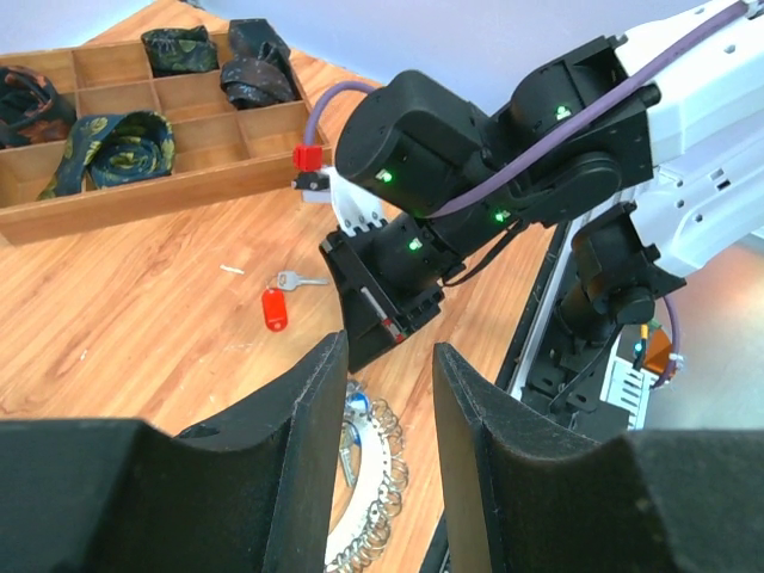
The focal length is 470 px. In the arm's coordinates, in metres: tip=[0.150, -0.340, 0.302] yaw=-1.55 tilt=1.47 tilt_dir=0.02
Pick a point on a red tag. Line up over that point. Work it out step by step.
Red tag: at (275, 305)
Going straight down, the gripper lands at: (355, 507)
Offset right in the picture ≈ -0.093 m
Offset up in the picture ≈ 0.181 m
Picture right, in the arm's axes = (cos(yaw), sin(yaw)) = (cos(-1.55), sin(-1.55)) = (0.021, -1.000)
Picture up, in the arm's axes = (-sin(yaw), cos(yaw)) = (1.000, 0.021)
Move = offset right × picture right + offset up × picture up = -0.093 × (0.021, -1.000) + 0.181 × (1.000, 0.021) = (0.179, 0.097) m
Target = tip + move = (0.150, -0.340) + (0.179, 0.097) = (0.329, -0.243) m
Distance to move = √(0.179² + 0.097²) = 0.204 m
Lined up before the move (within 0.02 m)? 0.204 ≥ 0.02, so no
